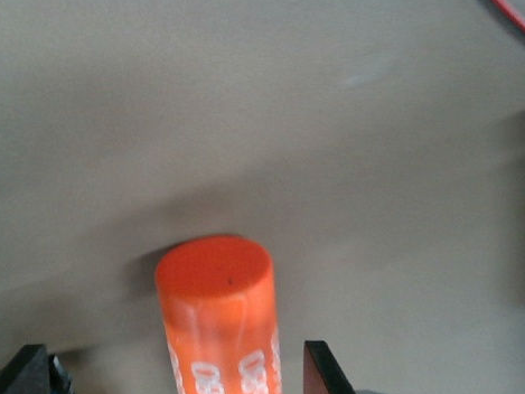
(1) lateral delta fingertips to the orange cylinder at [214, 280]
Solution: Right by 0.013 metres.
